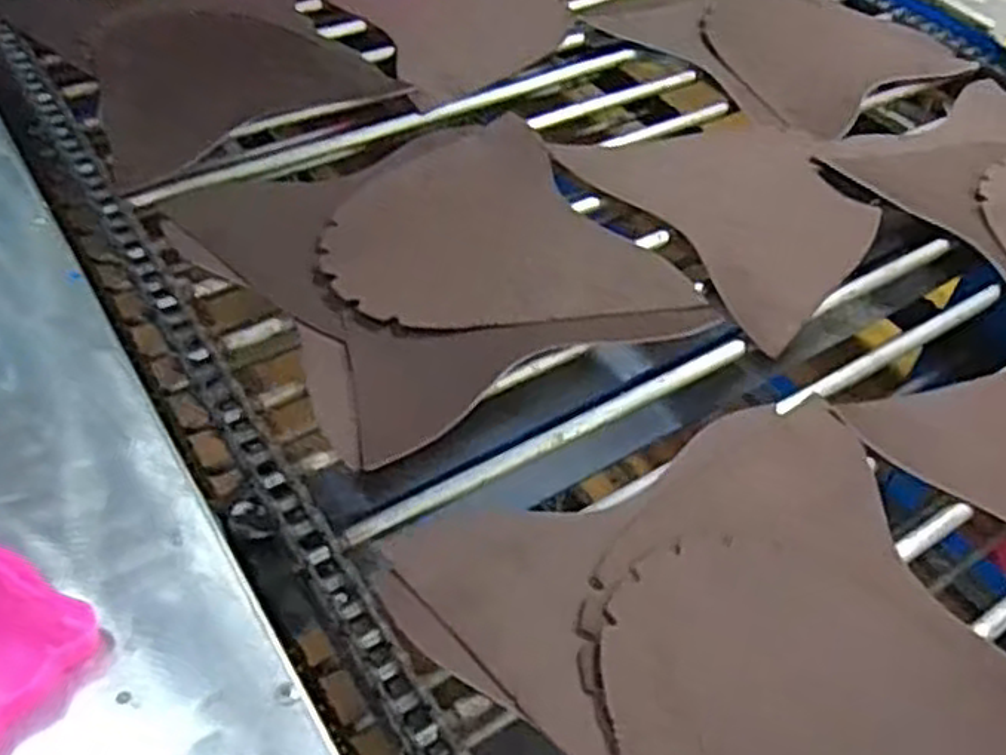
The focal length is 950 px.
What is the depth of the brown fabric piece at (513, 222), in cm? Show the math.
Endpoints: (330, 288), (681, 273)
Physical span ~ 26.0 cm
Span in the image = sqrt((681 - 330)**2 + (288 - 273)**2) = 351 px
Depth = focal length * physical span / span in the image = 950 * 26.0 / 351 = 70.4 cm
